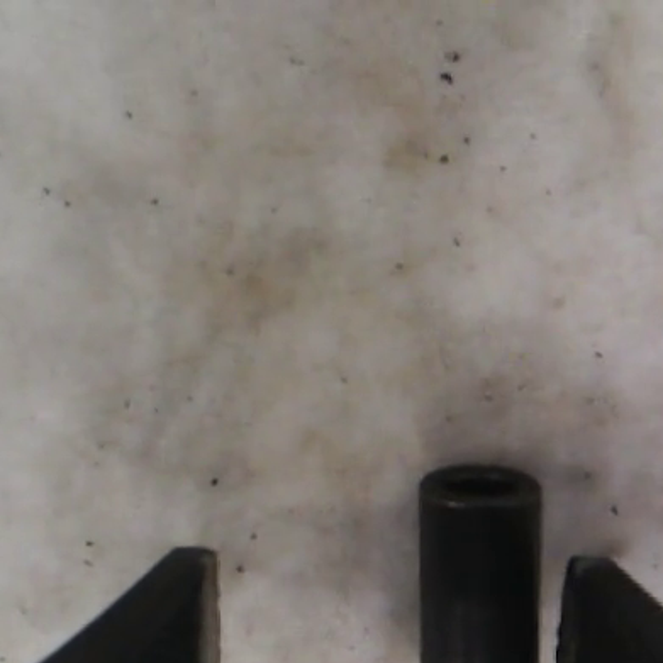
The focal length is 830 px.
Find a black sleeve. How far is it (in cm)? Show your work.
Pixel: (479, 594)
Edges: (419, 596), (540, 596)
Apparent span = 540 - 419 = 121 px
Real span ≈ 1.8 cm
Distance from the camera = focal length × real span / apparent span = 830 × 1.8 / 121 = 12.3 cm
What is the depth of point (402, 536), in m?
0.132
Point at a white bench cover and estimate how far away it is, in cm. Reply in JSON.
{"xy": [87, 253], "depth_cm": 12.3}
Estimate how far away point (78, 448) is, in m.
0.129
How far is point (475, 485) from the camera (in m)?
0.125
